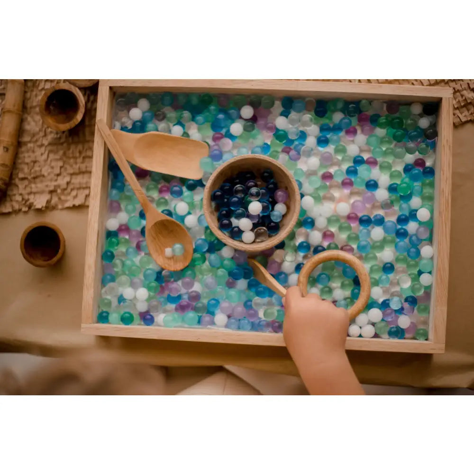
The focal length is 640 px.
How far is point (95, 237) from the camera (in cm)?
63.0
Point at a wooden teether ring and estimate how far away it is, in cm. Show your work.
Pixel: (347, 260)
Edge pixels: (308, 260), (369, 292)
Apparent span = √((369 − 308)² + (292 − 260)²) = 69 px
True span ≈ 6.6 cm
Distance = focal length × true span / apparent span = 640 × 6.6 / 69 = 61.2 cm
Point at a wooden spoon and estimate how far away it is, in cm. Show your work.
Pixel: (155, 219)
Edge pixels: (98, 120), (183, 268)
Apparent span = √((183 − 98)² + (268 − 120)²) = 171 px
True span ≈ 17.1 cm
Distance = focal length × true span / apparent span = 640 × 17.1 / 171 = 64.0 cm
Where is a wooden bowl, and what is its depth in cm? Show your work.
Pixel: (257, 168)
Edge pixels: (214, 170), (292, 227)
Apparent span = √((292 − 214)² + (227 − 170)²) = 97 px
True span ≈ 9.3 cm
Distance = focal length × true span / apparent span = 640 × 9.3 / 97 = 61.4 cm
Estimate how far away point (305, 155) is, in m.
0.651
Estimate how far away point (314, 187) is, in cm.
64.4
